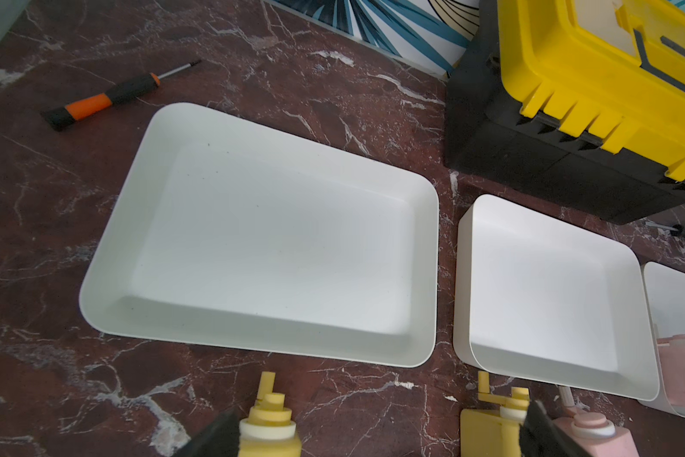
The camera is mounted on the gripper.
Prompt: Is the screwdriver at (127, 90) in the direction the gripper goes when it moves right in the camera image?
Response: no

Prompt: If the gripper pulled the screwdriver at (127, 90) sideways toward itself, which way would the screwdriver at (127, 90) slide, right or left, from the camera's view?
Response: right

